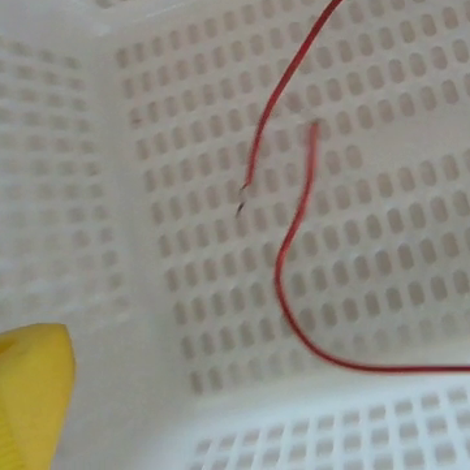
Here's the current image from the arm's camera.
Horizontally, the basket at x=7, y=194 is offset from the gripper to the left.
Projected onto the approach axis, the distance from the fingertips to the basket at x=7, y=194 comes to 0.09 m.
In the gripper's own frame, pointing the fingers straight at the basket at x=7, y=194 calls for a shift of 0.10 m to the left and 0.02 m down.
